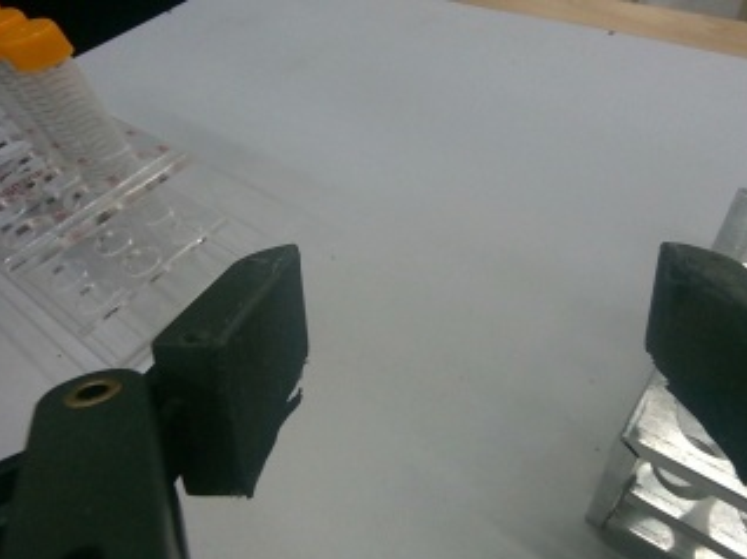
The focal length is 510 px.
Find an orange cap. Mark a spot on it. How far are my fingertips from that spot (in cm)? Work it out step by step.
Where the fingertips would meet: at (481, 311), depth ≈ 11.2 cm
Orange cap: at (36, 48), depth ≈ 18.4 cm
Forward = object depth − fingertip depth = 18.4 − 11.2 = 7.2 cm
Right of the fingertips ≈ -15.6 cm
Down from the fingertips ≈ -9.1 cm
Distance = √(forward² + right² + down²) = √(7.2² + (-15.6)² + (-9.1)²) = 19.4 cm
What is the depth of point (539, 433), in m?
0.197
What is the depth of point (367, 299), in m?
0.246
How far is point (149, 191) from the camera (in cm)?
20.7
